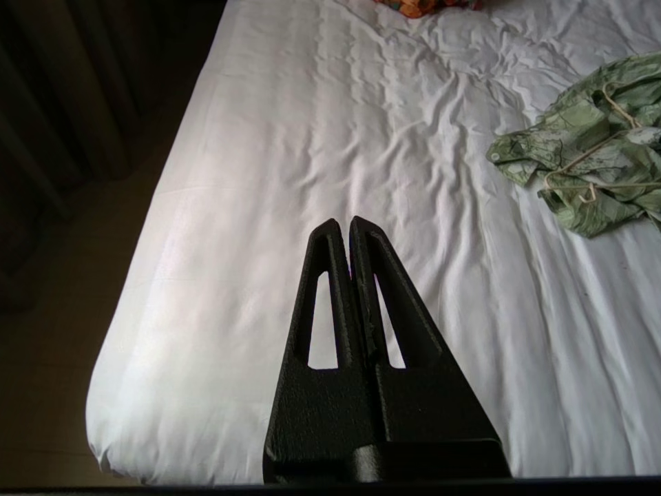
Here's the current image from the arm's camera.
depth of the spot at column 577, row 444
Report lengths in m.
0.478 meters
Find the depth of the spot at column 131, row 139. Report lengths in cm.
143.6 centimeters
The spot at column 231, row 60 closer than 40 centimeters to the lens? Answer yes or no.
no
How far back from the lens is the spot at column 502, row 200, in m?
0.670 meters
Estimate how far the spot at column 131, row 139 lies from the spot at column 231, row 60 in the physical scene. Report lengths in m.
0.759 meters
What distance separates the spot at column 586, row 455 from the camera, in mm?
473 millimeters
